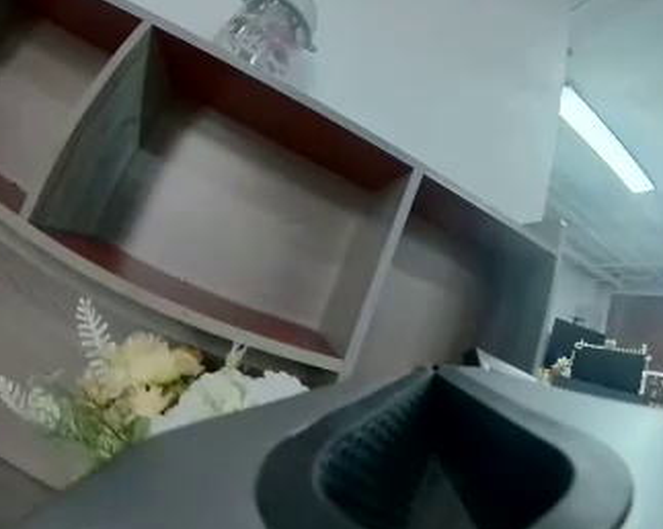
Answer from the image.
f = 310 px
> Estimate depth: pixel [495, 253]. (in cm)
45.2 cm.
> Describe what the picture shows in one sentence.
A tilted indoor view shows a shelving unit with empty compartments, a clear glass container on top, pale flowers with greenery at the lower left, and a dark gripper part in the foreground.
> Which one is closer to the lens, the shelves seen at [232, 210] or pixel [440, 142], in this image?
The shelves seen at [232, 210].
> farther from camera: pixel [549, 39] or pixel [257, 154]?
Pixel [549, 39].
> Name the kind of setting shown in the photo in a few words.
An indoor room, possibly an office
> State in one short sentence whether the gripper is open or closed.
I can't tell for sure whether the gripper is open or closed.
